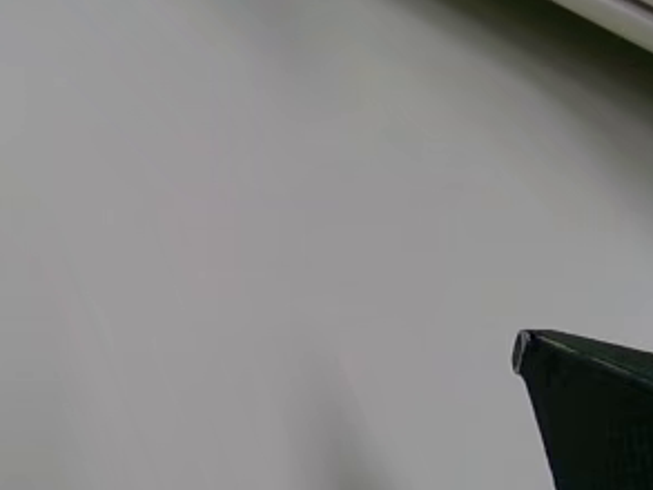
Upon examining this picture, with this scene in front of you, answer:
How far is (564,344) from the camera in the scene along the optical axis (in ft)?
0.323

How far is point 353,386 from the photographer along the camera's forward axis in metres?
0.160

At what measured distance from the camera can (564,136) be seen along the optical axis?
0.813 feet

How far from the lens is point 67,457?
0.136 metres

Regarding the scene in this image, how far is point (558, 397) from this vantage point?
98mm

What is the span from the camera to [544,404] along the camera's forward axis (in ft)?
0.335

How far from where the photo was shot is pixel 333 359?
16.5 centimetres
